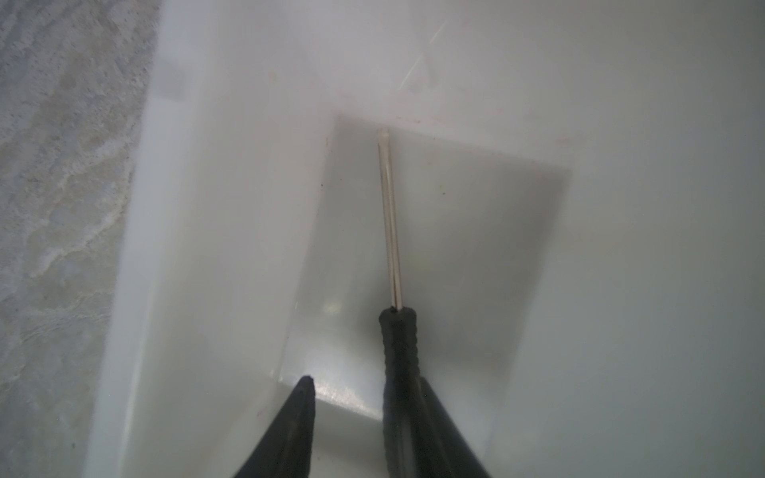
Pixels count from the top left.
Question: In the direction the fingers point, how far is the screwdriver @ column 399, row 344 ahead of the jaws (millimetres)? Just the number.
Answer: 14

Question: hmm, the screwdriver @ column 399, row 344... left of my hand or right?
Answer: right

